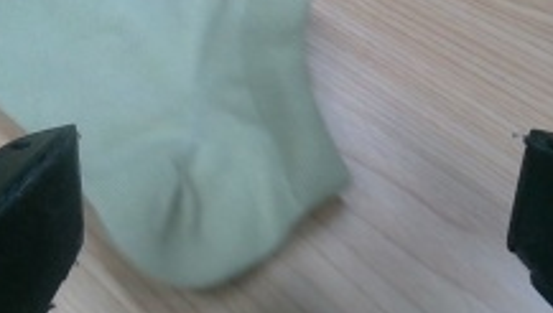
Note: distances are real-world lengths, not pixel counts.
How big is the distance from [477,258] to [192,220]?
0.263 ft

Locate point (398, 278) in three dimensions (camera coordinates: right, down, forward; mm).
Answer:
(33, 33, 155)

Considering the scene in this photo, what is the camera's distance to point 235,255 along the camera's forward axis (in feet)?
0.513

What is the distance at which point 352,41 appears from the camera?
7.37 inches

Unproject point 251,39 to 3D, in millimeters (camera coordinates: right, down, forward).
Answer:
(-8, -34, 161)

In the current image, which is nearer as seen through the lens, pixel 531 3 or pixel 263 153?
pixel 263 153

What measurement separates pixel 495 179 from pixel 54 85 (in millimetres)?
139

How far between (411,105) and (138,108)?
0.280ft

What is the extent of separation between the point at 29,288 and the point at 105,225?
81 millimetres

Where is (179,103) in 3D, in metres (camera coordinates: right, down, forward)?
(-0.030, -0.016, 0.166)

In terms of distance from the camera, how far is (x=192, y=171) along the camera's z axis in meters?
0.161

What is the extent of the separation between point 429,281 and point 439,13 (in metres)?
0.093

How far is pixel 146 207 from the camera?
156 millimetres

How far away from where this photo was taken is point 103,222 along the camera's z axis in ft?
0.521

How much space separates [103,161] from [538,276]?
11.8cm

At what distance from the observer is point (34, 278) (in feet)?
0.254

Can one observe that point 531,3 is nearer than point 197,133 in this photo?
No

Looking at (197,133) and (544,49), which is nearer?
(197,133)

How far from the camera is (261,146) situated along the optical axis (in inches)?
6.48

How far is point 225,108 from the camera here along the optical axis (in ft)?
0.542

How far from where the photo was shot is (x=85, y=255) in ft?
0.513
